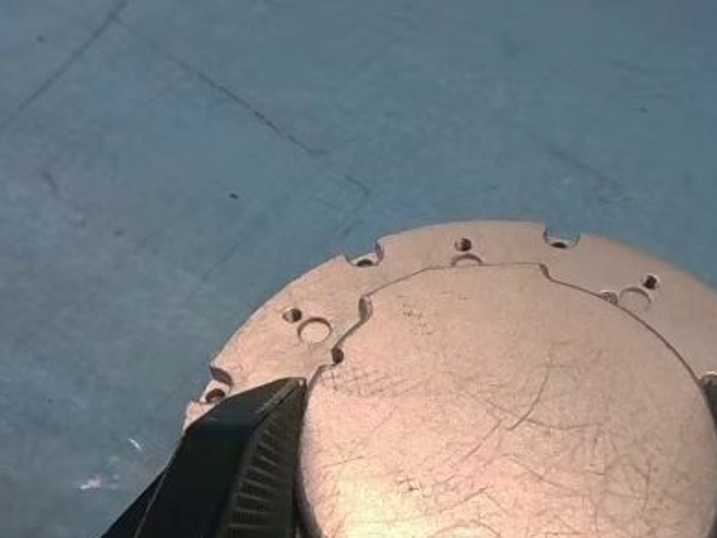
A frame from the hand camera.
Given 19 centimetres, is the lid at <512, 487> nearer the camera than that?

Yes

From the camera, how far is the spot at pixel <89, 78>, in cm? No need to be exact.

21 centimetres

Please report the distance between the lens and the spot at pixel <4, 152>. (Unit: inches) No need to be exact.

7 inches

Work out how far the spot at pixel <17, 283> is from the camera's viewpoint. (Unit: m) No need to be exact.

0.16 metres

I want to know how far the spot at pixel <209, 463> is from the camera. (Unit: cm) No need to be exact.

8 centimetres

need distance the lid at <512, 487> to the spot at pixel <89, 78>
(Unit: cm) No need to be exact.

17 centimetres

